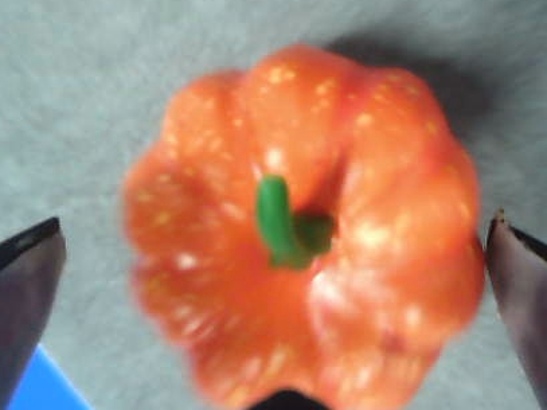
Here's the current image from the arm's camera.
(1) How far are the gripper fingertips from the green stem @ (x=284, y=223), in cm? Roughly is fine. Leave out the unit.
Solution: 3
